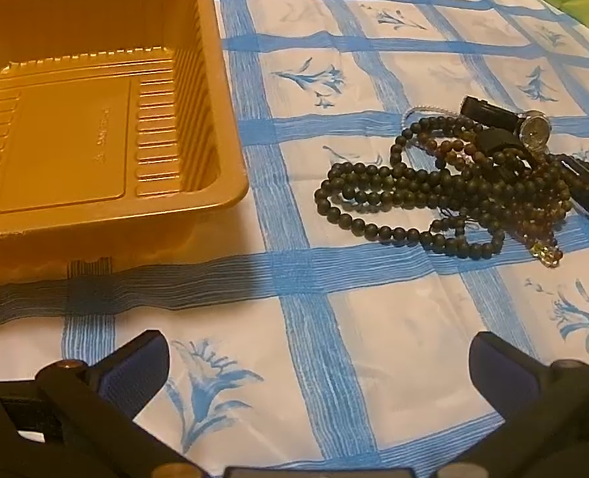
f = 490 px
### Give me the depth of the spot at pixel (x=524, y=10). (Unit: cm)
The spot at pixel (x=524, y=10) has a depth from the camera of 53.8 centimetres.

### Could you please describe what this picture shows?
A robot gripper is over a blue and white patterned tablecloth, with a golden-orange plastic tray on the left and a pile of dark beaded strands with a watch on the right.

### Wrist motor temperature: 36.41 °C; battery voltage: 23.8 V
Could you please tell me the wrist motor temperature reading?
36.41 °C

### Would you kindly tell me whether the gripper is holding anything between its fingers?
No, there is nothing held between the gripper's fingers.

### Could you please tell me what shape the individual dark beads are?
Round, like small balls

